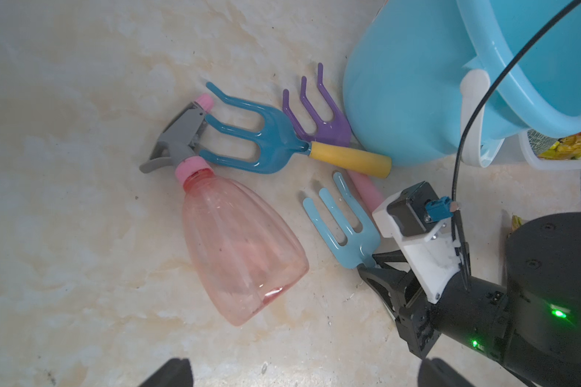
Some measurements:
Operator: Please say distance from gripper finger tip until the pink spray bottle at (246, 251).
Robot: It measures 3.9 inches.
